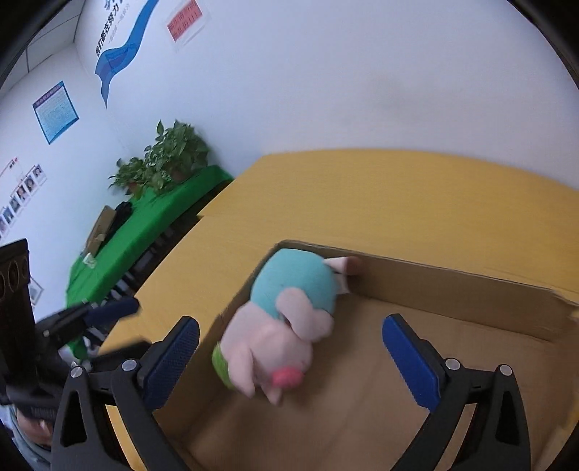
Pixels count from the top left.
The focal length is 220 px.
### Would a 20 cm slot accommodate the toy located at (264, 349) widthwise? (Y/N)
Y

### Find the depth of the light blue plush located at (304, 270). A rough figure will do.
23 cm

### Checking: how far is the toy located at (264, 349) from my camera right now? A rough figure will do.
19 cm

